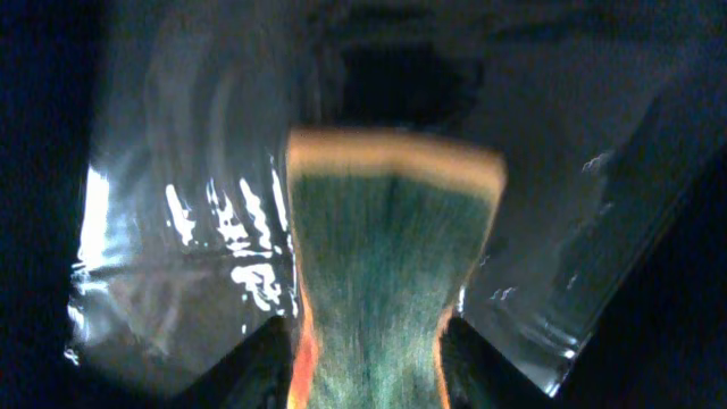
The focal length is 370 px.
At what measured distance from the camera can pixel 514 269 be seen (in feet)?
0.400

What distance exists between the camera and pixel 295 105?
0.350 ft

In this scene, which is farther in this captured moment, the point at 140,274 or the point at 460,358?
the point at 140,274

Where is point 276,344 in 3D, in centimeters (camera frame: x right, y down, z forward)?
(-2.0, 3.1, 8.2)

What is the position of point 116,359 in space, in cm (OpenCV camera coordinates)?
(-9.5, 5.9, 13.9)

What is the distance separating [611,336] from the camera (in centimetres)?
12.8

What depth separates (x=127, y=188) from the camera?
11.6 cm

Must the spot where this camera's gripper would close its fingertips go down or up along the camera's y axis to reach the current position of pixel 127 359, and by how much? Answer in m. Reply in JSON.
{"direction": "down", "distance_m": 0.025}

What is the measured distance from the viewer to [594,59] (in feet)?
0.329

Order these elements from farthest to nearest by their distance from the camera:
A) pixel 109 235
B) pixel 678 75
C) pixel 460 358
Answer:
pixel 109 235, pixel 678 75, pixel 460 358

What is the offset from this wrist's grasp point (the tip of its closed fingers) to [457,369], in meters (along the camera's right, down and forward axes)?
(0.021, 0.002, -0.015)

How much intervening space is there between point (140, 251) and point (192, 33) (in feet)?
0.238

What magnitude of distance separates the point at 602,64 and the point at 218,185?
0.384 feet

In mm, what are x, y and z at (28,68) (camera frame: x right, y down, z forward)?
(-97, -39, 104)

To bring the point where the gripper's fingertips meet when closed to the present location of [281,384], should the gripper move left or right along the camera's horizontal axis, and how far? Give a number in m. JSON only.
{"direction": "left", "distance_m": 0.020}

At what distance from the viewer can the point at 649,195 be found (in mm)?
112

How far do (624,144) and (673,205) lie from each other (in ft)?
0.087

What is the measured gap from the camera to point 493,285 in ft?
0.406

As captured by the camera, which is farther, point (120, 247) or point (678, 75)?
point (120, 247)

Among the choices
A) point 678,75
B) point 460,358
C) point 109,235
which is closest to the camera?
point 460,358

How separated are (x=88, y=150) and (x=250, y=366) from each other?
0.092 m

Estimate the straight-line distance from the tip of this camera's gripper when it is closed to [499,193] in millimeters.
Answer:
58

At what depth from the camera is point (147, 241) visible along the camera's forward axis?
0.122 m

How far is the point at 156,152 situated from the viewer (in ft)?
0.369

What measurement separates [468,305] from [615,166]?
63 millimetres
